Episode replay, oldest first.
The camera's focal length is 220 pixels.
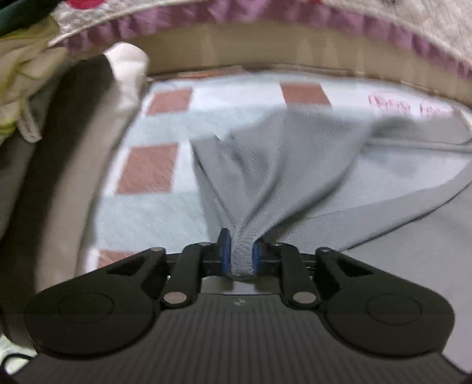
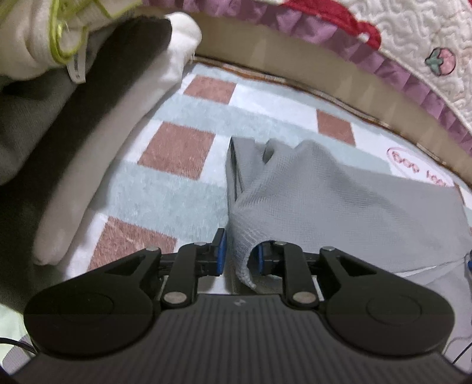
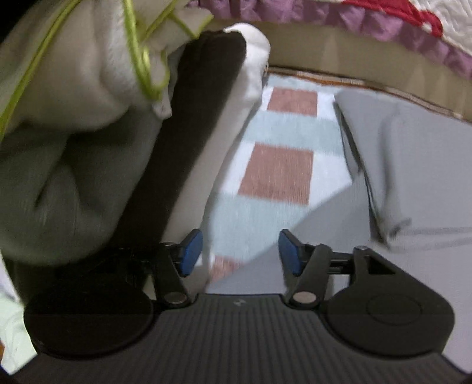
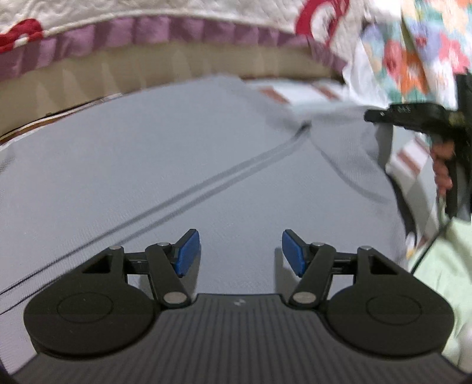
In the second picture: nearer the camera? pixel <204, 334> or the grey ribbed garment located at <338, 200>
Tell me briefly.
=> Closer: pixel <204, 334>
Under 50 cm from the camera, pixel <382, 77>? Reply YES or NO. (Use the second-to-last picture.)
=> YES
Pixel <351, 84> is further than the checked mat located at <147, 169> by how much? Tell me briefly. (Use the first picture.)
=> Roughly 13.0 cm.
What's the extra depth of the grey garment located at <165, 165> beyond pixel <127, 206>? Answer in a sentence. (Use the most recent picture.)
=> It's 4.3 cm deeper.
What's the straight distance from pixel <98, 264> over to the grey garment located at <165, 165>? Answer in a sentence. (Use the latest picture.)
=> The distance is about 16.0 cm.
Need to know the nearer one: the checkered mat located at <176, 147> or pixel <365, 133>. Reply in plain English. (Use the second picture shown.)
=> The checkered mat located at <176, 147>, by the look of it.
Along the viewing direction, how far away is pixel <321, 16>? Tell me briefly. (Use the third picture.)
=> Estimated at 23.8 cm.
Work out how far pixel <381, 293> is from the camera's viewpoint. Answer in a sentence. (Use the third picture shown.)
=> It's roughly 5.4 cm from the lens.
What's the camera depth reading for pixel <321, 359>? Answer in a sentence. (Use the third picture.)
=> It's 3.6 cm away.
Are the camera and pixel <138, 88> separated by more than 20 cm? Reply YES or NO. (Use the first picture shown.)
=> YES
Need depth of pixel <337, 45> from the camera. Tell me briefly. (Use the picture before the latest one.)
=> Roughly 27.2 cm.
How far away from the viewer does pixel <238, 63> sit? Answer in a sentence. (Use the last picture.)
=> It's 40.3 cm away.
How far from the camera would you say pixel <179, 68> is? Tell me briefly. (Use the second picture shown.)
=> 27.6 cm.
